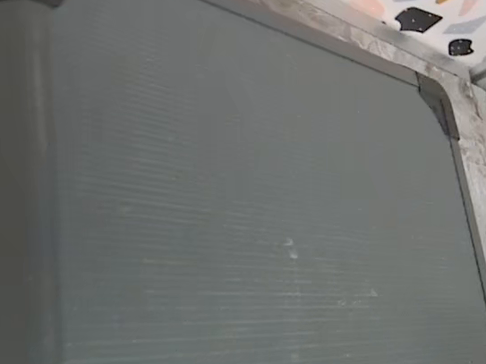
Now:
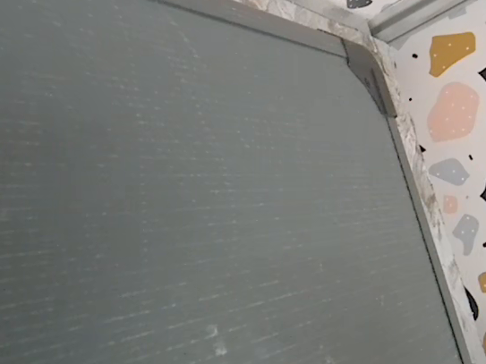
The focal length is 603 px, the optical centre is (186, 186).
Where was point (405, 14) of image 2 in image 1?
out of view
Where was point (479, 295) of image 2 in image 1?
out of view
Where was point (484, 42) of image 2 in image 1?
out of view
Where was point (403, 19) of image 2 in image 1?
out of view
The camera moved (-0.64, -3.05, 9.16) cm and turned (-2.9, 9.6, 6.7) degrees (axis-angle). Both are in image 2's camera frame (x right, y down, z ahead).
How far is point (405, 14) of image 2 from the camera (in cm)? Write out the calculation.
In image 1: out of view, so can't triangulate
Depth by eye ≈ 65.6 cm
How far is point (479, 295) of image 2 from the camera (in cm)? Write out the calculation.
In image 1: out of view, so can't triangulate
Depth by eye ≈ 64.0 cm
